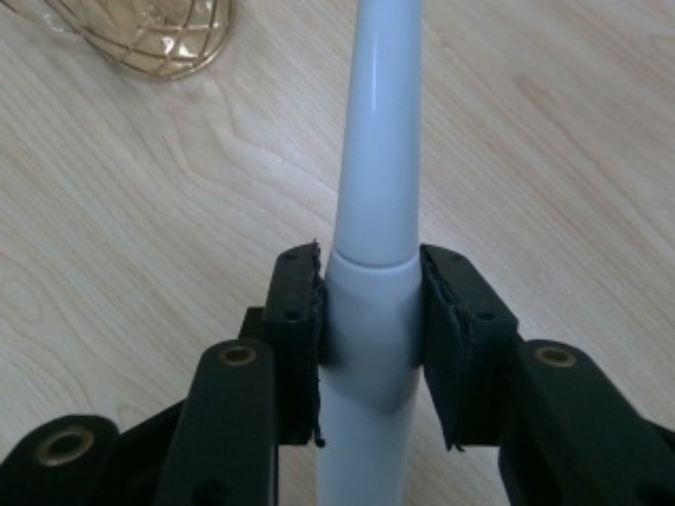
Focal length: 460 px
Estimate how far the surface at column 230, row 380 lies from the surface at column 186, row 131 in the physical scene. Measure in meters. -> Approximately 0.169 meters
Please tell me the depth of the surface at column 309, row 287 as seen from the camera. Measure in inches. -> Approximately 3.4 inches
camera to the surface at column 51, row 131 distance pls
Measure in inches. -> Approximately 8.2 inches
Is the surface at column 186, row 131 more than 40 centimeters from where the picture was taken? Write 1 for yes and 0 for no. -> 0
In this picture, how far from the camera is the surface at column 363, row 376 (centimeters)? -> Approximately 9.2 centimeters
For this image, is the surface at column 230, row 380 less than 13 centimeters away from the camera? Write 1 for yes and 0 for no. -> 1
